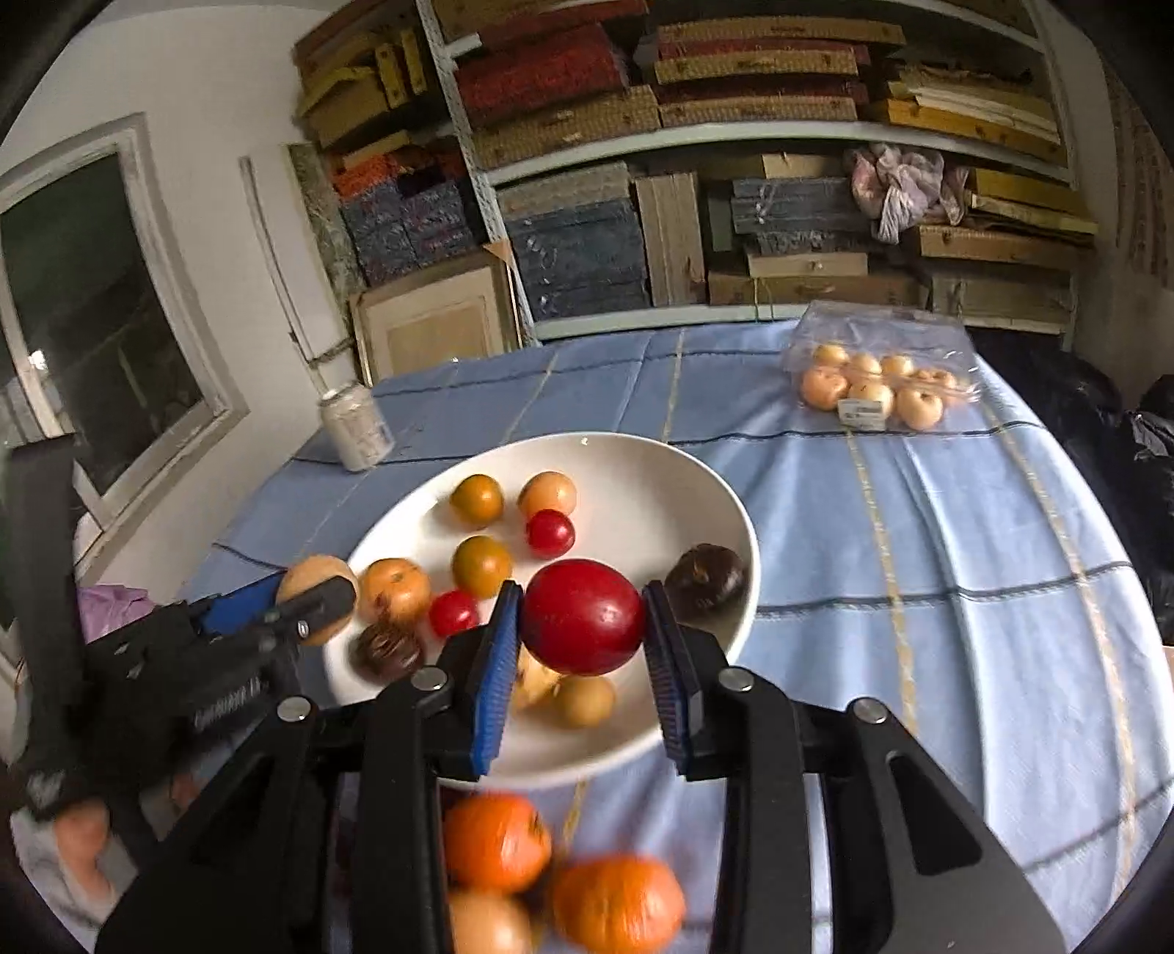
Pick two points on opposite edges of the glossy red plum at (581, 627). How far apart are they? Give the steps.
Real span ≈ 3.0 cm
Endpoints: (573, 677), (594, 560)
Apparent span = √((594 - 573)² + (677 - 560)²) = 119 px
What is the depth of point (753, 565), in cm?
20.5
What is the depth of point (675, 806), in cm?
15.4
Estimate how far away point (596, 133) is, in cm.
91.9
